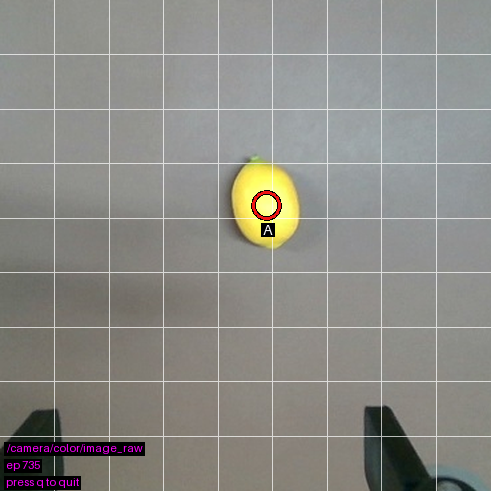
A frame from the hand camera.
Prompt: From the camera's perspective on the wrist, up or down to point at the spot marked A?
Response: up

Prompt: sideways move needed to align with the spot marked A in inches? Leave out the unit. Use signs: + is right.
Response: 1.2

